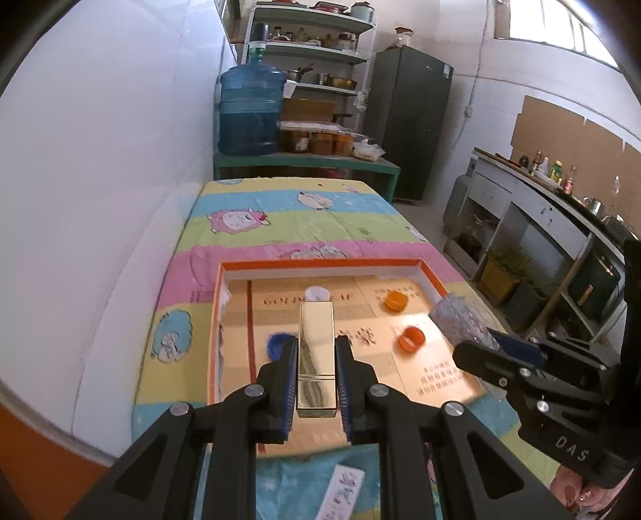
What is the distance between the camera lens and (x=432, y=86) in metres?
1.408

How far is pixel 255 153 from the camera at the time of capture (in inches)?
33.71

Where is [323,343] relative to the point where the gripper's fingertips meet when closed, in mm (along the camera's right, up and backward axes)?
(3, 4, 15)

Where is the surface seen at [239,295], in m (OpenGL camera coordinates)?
(-0.097, -0.020, -0.298)

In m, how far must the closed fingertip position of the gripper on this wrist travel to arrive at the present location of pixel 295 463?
0.120

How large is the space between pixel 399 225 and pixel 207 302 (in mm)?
435

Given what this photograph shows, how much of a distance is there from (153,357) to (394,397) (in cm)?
24.5

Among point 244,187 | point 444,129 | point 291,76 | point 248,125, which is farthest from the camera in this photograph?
point 444,129

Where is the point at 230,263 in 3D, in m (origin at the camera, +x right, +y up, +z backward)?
(-0.110, 0.020, -0.299)

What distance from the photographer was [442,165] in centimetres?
195.0

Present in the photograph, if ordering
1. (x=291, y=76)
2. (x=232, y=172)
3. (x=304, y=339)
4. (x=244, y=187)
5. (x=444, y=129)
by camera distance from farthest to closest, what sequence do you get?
(x=444, y=129) > (x=291, y=76) > (x=232, y=172) > (x=244, y=187) > (x=304, y=339)

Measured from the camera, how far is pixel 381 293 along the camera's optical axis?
33.5cm

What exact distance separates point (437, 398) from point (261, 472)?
0.189m

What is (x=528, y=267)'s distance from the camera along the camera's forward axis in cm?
102.1

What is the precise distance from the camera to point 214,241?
15.33 inches

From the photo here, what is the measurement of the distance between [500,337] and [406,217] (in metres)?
1.977

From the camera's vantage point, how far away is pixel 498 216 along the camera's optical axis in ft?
3.499

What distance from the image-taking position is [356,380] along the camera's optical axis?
0.086 meters

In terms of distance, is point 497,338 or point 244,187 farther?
point 244,187

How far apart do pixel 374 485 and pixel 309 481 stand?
0.056 m

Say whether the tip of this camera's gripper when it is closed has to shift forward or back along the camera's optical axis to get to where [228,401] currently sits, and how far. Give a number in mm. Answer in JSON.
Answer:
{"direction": "back", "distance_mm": 58}

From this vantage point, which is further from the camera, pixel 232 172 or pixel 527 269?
pixel 527 269

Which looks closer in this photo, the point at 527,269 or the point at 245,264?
the point at 245,264

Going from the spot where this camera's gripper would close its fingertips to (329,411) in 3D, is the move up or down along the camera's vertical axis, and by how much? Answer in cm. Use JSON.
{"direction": "down", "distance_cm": 2.3}

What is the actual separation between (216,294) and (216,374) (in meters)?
0.093

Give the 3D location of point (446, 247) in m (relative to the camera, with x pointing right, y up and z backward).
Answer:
(0.896, 0.220, -1.526)

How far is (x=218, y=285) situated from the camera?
270 millimetres
